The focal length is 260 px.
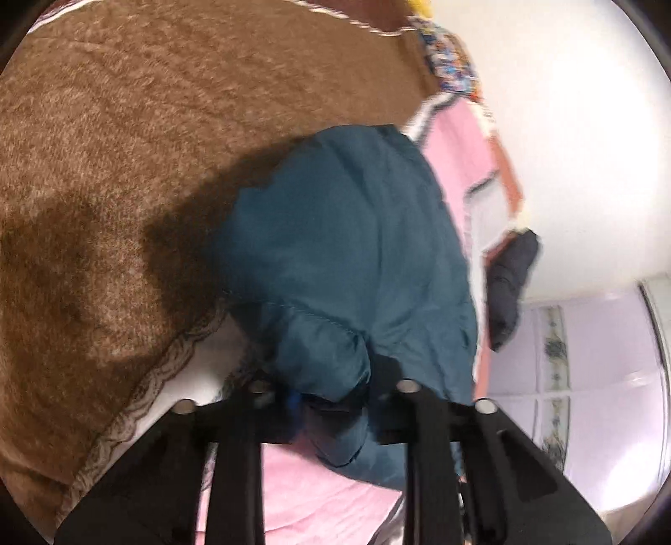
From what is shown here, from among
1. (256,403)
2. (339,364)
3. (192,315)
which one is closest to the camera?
(256,403)

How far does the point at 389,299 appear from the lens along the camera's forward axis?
0.156m

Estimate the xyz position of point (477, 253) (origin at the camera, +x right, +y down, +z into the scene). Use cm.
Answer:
(53.7, -7.9, 86.2)

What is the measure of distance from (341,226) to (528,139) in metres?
1.514

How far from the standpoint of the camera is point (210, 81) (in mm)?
131

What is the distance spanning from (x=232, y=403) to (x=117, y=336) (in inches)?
2.93

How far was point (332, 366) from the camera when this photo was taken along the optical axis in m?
0.091

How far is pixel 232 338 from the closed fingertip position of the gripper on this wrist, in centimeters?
5.6

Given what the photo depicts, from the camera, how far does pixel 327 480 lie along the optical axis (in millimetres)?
182

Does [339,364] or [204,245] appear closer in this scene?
[339,364]

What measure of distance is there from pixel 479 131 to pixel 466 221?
0.459 m

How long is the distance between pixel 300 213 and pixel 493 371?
192.4 centimetres

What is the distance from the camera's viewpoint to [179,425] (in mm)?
58

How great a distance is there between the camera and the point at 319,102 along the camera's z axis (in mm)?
224

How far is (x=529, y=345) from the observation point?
143.9cm

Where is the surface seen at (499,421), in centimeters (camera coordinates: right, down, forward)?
(5.1, 4.5, 5.8)

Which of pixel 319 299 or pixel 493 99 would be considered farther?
pixel 493 99

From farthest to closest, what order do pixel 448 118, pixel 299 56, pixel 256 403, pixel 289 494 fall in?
1. pixel 448 118
2. pixel 299 56
3. pixel 289 494
4. pixel 256 403

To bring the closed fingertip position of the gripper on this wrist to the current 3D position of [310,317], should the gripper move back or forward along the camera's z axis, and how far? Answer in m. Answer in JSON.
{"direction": "back", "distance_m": 0.031}

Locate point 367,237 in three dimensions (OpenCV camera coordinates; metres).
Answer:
(0.019, -0.021, 0.142)

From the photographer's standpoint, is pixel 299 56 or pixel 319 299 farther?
pixel 299 56

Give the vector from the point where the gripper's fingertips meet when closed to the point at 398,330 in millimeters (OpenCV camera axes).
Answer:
(42, 1, 31)

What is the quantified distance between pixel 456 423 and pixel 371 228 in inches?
4.37

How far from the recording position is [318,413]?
101 millimetres

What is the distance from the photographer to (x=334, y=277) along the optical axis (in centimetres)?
11.8

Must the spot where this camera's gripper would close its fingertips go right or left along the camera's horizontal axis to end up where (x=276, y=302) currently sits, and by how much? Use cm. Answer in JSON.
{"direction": "left", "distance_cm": 2.1}

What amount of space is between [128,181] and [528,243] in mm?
1463
